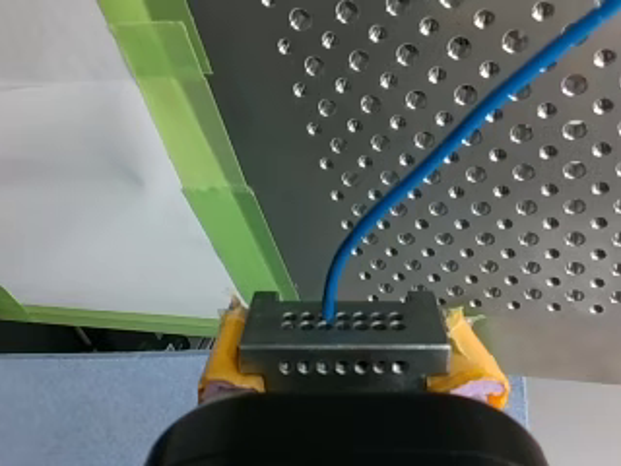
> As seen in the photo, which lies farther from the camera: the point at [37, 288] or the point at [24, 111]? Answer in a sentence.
When the point at [37, 288] and the point at [24, 111] are compared by camera distance, the farther is the point at [37, 288].
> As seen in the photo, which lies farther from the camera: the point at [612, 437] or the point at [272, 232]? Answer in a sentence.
When the point at [612, 437] and the point at [272, 232] are compared by camera distance, the farther is the point at [612, 437].
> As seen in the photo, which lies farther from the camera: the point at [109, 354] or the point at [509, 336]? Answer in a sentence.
When the point at [109, 354] and the point at [509, 336] are compared by camera distance, the farther is the point at [109, 354].
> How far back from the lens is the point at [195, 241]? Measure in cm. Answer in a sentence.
The image puts the point at [195, 241] at a depth of 37 cm.
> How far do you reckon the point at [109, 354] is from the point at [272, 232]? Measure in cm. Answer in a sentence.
Between the point at [109, 354] and the point at [272, 232], the distance is 22 cm.
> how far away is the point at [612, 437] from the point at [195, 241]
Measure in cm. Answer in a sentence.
The straight-line distance between the point at [195, 241] and the point at [612, 437] is 32 cm.
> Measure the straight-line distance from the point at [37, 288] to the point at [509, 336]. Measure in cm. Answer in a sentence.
Going straight from the point at [37, 288] to the point at [509, 336] covers 37 cm.
